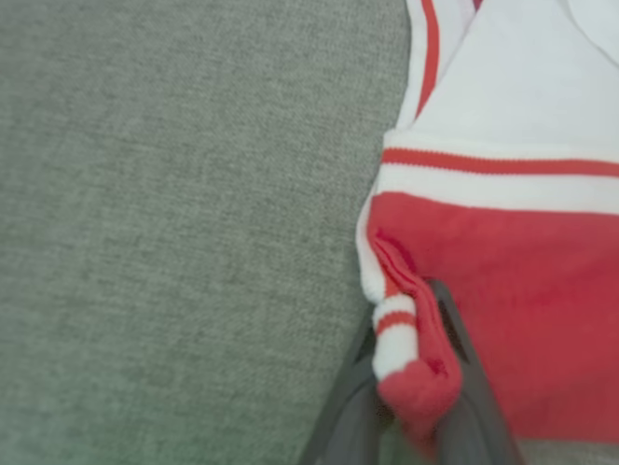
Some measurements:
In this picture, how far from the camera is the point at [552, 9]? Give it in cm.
13.7 centimetres.
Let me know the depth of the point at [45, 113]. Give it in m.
0.122 metres.
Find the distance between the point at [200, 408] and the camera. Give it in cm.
9.2 centimetres.
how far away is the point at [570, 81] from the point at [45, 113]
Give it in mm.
138 millimetres.
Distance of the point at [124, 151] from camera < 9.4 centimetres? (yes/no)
No.
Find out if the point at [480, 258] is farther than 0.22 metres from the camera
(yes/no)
No.
